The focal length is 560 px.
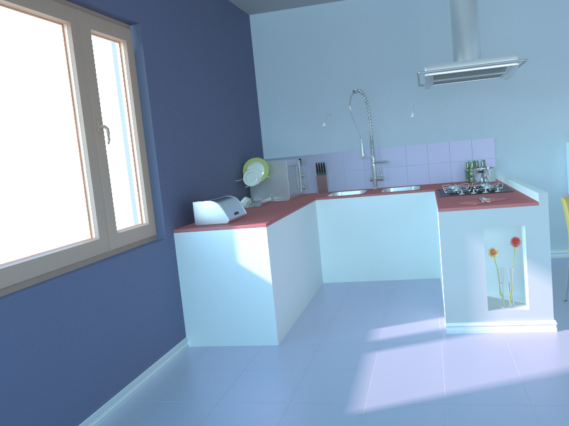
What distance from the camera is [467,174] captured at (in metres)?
4.85

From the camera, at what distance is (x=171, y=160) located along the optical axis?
3528 mm

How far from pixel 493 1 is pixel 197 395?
161 inches

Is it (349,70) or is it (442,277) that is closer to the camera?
(442,277)

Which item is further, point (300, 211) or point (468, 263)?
point (300, 211)

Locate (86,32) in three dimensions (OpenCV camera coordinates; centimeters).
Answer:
(-98, -90, 280)

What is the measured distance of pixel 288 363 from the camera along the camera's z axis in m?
3.10

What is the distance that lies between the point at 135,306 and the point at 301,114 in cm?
293

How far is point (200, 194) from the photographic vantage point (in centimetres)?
393

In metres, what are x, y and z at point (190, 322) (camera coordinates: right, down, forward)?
(-0.59, 0.69, 3.53)

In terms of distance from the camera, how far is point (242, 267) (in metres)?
3.40

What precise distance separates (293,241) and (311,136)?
1.69 meters

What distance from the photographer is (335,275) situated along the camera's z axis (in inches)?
191

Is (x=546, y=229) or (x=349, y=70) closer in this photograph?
(x=546, y=229)

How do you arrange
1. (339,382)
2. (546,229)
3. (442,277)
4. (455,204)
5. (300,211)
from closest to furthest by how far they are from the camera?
(339,382) < (546,229) < (455,204) < (442,277) < (300,211)

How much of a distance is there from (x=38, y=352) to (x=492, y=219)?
2.41m

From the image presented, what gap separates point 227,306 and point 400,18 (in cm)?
314

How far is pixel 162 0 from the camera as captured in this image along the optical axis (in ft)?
11.7

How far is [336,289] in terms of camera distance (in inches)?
181

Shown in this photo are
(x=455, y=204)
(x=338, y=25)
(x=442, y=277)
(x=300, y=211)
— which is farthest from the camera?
(x=338, y=25)

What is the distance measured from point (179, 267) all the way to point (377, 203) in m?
1.91

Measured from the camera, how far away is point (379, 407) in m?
2.46

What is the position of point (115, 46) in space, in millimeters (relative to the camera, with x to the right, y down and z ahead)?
(-990, -979, 3307)
